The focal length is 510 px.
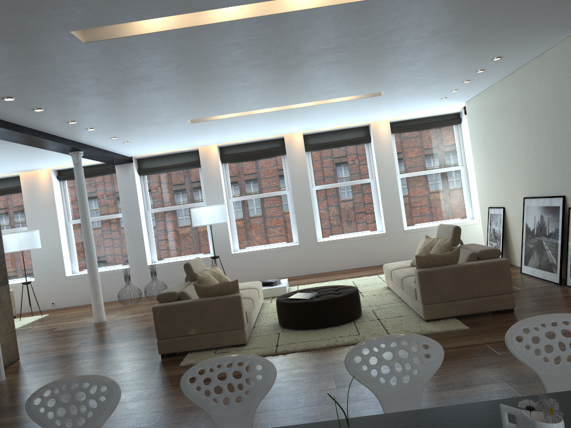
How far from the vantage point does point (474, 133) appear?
9483mm

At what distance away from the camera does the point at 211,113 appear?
24.5ft

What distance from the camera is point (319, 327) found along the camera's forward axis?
5916 mm

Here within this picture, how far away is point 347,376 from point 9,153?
23.0ft

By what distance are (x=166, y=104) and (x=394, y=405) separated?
5.25m

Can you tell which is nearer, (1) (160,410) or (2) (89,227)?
(1) (160,410)

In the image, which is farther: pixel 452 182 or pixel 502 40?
pixel 452 182

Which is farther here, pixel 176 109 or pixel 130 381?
pixel 176 109

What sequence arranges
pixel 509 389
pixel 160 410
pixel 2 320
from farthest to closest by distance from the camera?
pixel 2 320, pixel 160 410, pixel 509 389

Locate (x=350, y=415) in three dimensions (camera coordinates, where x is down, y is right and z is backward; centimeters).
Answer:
(138, 44, -350)

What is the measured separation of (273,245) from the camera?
11.2 meters

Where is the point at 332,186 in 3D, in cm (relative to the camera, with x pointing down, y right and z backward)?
(-61, 103, -1112)

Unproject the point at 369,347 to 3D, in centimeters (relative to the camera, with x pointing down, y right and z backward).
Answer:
(59, 37, -226)

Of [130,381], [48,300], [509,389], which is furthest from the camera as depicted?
[48,300]

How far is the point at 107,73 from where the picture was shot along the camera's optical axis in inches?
194

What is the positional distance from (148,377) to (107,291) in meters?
6.43

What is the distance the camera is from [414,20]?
463 centimetres

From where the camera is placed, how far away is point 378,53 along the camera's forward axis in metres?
5.54

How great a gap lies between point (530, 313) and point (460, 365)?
1715 millimetres

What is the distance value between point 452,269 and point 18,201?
977cm

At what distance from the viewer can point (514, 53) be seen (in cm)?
641

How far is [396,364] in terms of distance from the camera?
4405 millimetres

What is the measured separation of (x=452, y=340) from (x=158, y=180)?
8028mm
